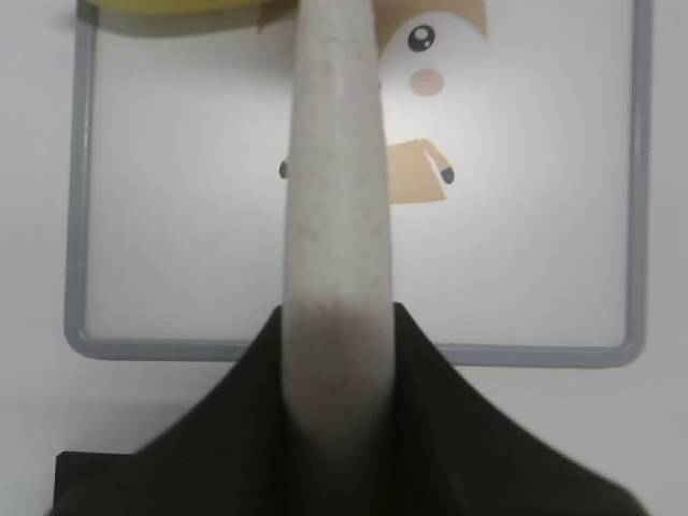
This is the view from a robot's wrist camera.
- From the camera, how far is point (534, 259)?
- That's 20.3 centimetres.
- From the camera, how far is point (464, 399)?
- That's 8.0 centimetres.
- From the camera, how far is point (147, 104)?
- That's 20.4 centimetres.
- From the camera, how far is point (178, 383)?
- That's 20.8 centimetres.
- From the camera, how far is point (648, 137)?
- That's 20.3 centimetres.
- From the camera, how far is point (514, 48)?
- That's 20.3 centimetres.
